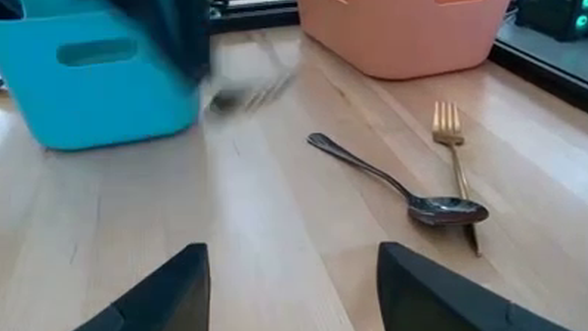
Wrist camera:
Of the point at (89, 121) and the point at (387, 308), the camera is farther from the point at (89, 121).
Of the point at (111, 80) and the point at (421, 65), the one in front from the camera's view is the point at (111, 80).
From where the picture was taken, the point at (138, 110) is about 16 inches away.
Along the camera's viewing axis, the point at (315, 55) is 24 inches out.
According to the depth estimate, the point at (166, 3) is 9 inches from the camera.
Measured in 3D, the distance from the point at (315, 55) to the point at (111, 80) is 12 inches.
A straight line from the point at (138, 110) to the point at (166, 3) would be 7 inches long.
